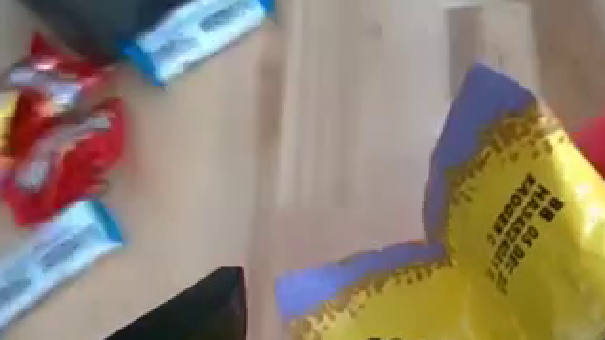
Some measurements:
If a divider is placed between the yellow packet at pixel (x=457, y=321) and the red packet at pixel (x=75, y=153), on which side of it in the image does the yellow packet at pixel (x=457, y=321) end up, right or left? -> right
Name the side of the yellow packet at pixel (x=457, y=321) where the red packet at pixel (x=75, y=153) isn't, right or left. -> right
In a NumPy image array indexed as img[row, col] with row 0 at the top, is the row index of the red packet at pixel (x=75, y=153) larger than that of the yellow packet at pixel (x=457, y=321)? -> no
